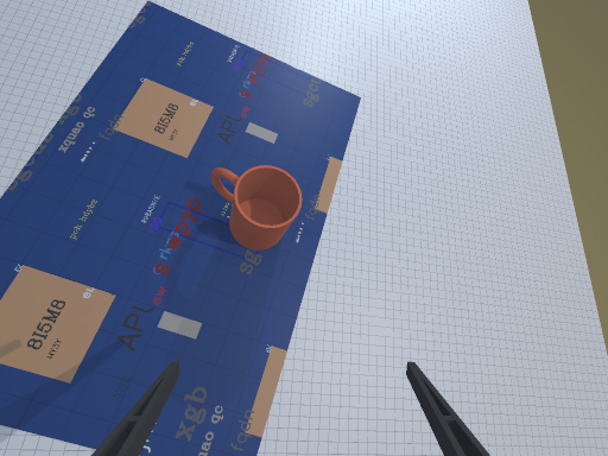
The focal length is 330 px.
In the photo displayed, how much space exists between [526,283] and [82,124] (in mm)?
674

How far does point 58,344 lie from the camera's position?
34.0 centimetres

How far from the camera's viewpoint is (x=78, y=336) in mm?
347

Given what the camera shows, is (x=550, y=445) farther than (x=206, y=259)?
Yes

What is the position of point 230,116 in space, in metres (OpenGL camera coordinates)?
(-0.105, 0.160, -0.479)

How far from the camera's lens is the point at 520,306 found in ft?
1.66

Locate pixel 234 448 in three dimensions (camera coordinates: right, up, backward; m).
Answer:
(-0.073, -0.232, -0.351)

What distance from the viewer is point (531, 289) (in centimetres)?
52.3

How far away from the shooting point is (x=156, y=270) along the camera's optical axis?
1.269ft

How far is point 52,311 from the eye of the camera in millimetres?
347

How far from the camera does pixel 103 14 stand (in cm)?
47.8

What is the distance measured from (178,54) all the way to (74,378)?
438 millimetres

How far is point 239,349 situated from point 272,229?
0.484ft

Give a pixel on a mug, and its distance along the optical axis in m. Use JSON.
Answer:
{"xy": [261, 203], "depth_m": 0.444}

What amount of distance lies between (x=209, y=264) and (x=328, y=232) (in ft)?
0.54

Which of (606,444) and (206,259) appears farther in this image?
(606,444)

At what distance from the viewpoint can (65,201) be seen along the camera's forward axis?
385 millimetres

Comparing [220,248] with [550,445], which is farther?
[550,445]
